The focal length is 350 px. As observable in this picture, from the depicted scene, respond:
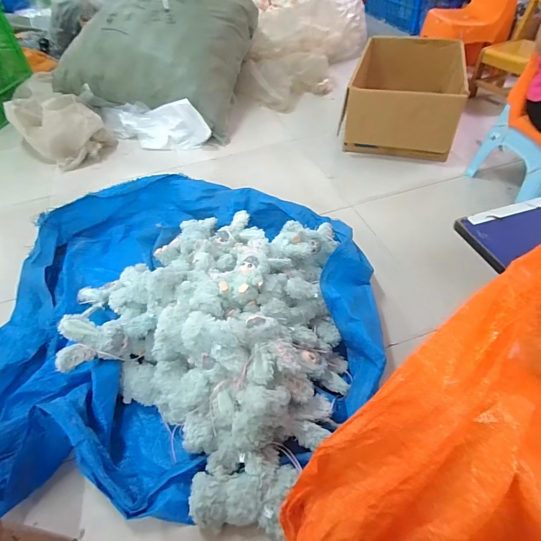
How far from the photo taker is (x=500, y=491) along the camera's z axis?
0.989ft

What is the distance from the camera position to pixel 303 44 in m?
2.183

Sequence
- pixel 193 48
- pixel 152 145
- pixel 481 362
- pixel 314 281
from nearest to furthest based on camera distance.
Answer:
pixel 481 362
pixel 314 281
pixel 193 48
pixel 152 145

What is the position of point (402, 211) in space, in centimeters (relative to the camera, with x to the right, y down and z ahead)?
(60.3, -26.8, 159.2)

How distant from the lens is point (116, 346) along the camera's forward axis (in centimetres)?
86.9

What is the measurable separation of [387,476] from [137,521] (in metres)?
0.627

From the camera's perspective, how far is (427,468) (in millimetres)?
310

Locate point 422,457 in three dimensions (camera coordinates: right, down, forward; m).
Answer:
(0.135, 0.166, 0.310)

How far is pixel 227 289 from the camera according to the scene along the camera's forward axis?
0.887m

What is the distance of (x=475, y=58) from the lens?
1.850 m

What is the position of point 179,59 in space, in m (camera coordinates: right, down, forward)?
(-0.402, -0.926, 1.538)

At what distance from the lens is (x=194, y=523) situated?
67.5 cm

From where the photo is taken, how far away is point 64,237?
1.243m

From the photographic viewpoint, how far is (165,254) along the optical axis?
1.182 m

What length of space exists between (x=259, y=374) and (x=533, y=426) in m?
0.511

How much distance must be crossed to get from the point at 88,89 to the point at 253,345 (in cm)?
172.5

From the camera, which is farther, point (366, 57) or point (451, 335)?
point (366, 57)

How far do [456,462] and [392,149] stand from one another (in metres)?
1.476

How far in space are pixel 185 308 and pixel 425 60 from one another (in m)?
1.689

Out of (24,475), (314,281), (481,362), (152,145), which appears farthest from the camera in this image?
(152,145)

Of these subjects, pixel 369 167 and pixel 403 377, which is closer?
pixel 403 377

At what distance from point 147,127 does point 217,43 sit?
538mm
